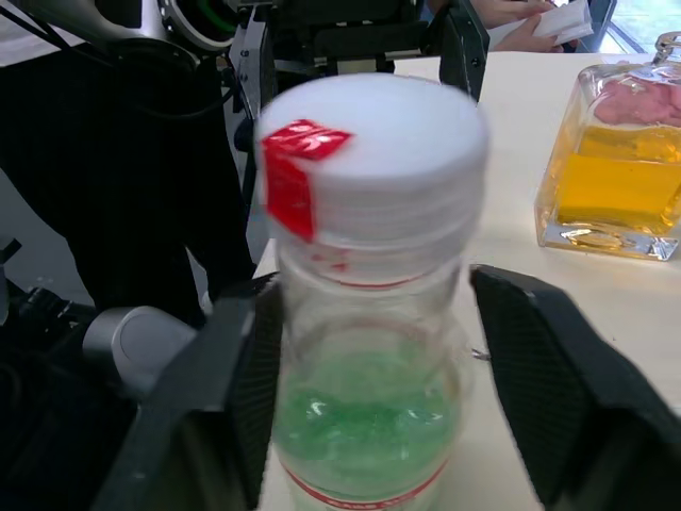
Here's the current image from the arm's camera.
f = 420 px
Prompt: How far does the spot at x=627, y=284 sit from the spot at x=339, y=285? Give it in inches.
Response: 11.1 in

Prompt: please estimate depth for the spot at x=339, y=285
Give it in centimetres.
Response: 7.6 cm

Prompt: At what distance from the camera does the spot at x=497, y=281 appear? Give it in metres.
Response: 0.088 m

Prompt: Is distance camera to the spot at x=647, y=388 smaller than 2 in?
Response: no

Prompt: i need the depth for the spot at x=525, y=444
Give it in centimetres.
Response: 7.7 cm

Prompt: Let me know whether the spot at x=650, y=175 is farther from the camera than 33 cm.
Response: no

